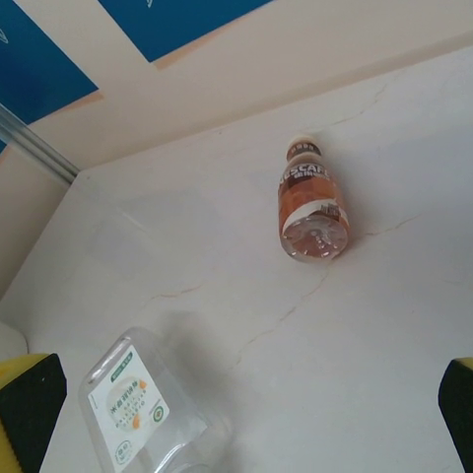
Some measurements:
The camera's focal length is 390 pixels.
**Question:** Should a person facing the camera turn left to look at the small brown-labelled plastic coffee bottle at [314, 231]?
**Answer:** Yes

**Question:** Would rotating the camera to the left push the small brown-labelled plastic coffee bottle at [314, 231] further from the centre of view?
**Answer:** Yes

